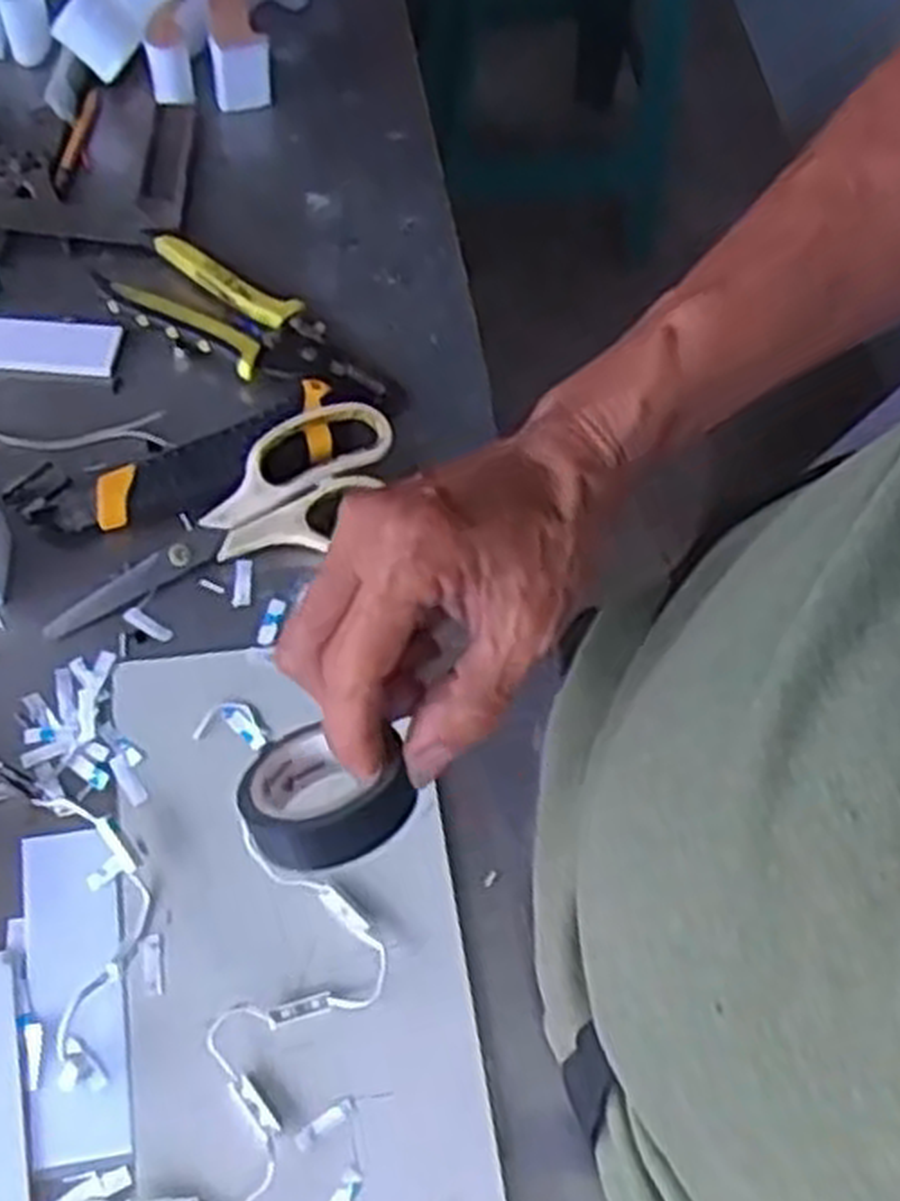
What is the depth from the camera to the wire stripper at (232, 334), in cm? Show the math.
Edge pixels: (125, 282), (391, 413)
Physical size across the view ≈ 15.7 cm
Apparent size = √((391 − 125)² + (413 − 282)²) = 297 px
Focal length ≈ 1170 px
Depth = focal length × physical size ÷ apparent size = 1170 × 15.7 ÷ 297 = 61.8 cm
